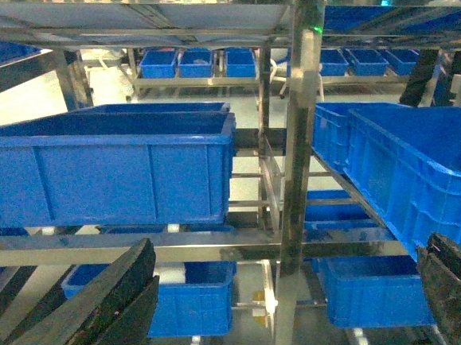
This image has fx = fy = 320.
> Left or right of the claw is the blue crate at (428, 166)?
right
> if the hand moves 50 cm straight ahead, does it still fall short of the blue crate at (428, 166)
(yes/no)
no
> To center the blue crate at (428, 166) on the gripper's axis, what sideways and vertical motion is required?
right 22.8 cm and down 14.6 cm
